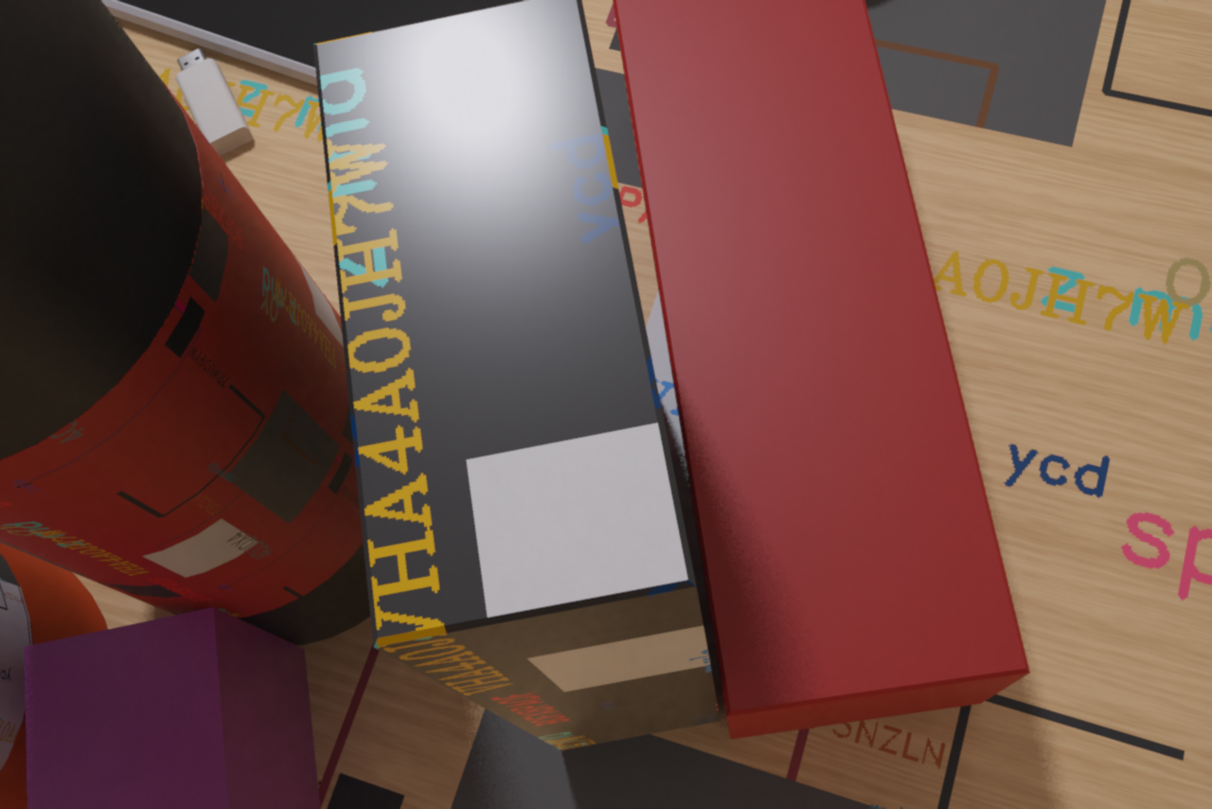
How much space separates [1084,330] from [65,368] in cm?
24.8

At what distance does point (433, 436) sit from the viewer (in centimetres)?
15.4

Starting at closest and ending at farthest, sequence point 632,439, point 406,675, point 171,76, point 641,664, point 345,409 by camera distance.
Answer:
point 632,439 < point 641,664 < point 345,409 < point 406,675 < point 171,76

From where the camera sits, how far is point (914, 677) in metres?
0.24

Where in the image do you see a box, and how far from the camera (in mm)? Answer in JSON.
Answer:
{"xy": [506, 380], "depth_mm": 156}

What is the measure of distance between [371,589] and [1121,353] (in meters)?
0.23

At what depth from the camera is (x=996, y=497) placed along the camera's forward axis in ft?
1.01

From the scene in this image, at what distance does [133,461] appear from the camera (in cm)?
19.0

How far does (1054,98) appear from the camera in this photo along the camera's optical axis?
0.34 metres

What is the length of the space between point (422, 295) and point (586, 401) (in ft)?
0.09

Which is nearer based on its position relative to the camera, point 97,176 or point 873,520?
point 97,176

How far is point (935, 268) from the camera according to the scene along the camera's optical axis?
329 mm

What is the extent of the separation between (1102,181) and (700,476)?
15.4 cm

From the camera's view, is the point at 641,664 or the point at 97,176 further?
the point at 641,664

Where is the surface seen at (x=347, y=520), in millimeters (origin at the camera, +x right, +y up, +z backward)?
(-55, -25, -265)

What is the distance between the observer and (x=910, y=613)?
24.5 cm

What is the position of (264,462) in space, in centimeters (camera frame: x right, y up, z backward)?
(-6.0, -1.0, -22.1)

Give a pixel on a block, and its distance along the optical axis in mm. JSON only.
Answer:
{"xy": [810, 370], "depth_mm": 264}

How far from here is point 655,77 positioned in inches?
11.53
